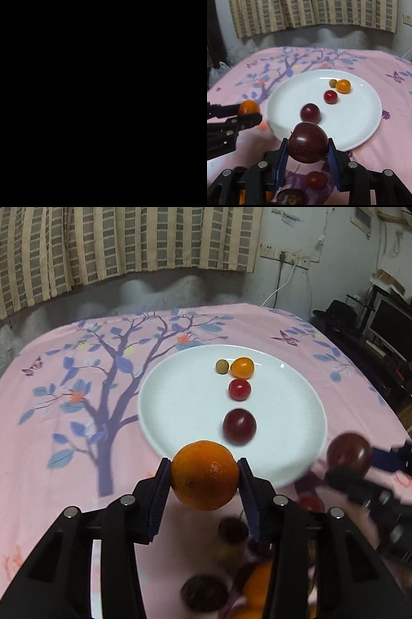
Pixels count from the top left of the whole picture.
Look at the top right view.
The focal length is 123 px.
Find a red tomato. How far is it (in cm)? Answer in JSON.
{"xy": [315, 179], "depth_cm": 16.2}
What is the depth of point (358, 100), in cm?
28.2
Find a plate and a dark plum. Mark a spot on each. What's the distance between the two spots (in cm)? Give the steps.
Plate: pixel (357, 118), depth ~ 24.8 cm
Dark plum: pixel (307, 142), depth ~ 10.1 cm
Gap across the image ~ 10.6 cm
Depth gap = 24.8 - 10.1 = 14.7 cm
Distance = sqrt(gap across the image**2 + depth gap**2) = sqrt(10.6**2 + 14.7**2) = 18.1 cm
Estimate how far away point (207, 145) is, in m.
0.074
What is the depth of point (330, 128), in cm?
24.2
